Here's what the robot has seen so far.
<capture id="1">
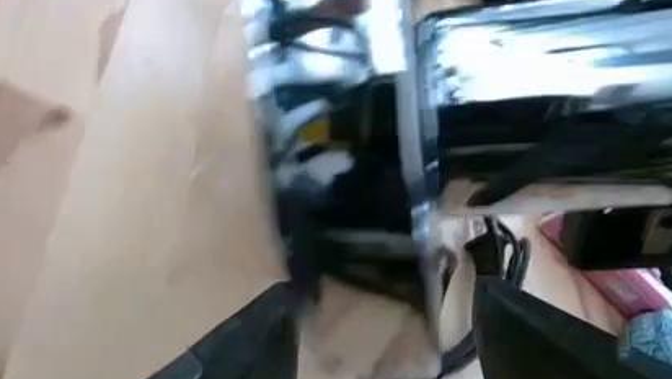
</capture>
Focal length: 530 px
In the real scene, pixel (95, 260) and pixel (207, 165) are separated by 68 mm, point to point.
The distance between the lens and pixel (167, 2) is 261 mm.
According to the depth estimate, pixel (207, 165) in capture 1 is 229 mm from the camera.
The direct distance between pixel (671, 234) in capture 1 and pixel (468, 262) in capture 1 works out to 160 mm.
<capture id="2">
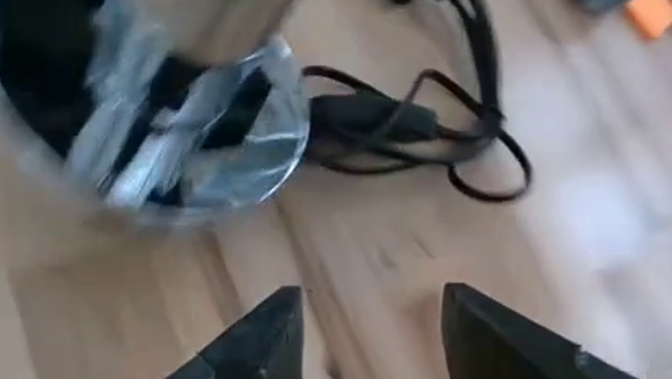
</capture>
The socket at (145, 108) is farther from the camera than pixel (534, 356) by 87 mm.
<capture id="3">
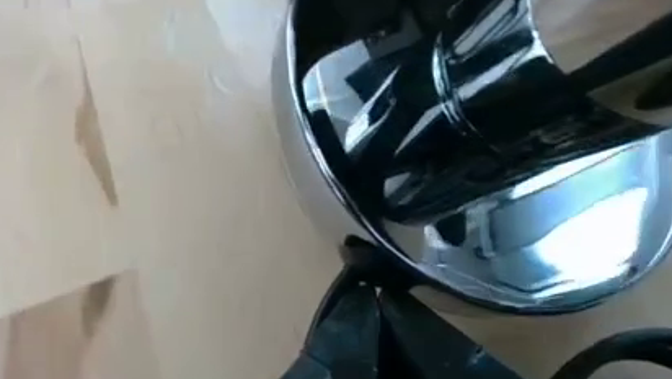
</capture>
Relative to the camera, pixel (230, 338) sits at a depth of 126 mm.
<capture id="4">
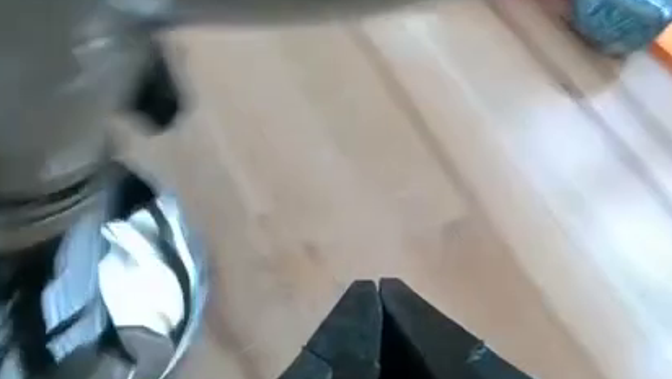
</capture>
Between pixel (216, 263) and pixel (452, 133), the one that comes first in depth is pixel (216, 263).
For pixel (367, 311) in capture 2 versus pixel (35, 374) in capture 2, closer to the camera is pixel (35, 374) in capture 2.
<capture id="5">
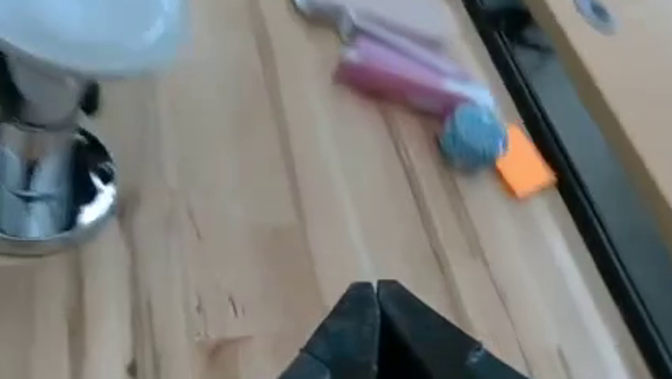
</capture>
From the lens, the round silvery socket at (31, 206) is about 311 mm away.
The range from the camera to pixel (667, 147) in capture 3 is 129 mm.
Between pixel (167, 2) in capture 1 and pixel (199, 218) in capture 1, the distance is 116 mm.
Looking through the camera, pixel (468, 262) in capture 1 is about 329 mm away.
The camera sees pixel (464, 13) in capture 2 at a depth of 332 mm.
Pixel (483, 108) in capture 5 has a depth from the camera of 524 mm.
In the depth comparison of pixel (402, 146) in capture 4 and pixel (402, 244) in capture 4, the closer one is pixel (402, 244) in capture 4.
